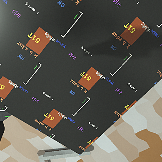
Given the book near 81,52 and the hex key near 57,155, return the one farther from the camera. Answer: The hex key
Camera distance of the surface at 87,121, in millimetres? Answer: 221 millimeters
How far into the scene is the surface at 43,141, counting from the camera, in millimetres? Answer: 256 millimeters
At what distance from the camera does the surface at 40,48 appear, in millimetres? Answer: 187 millimeters
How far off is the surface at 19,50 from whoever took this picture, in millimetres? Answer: 187 millimeters
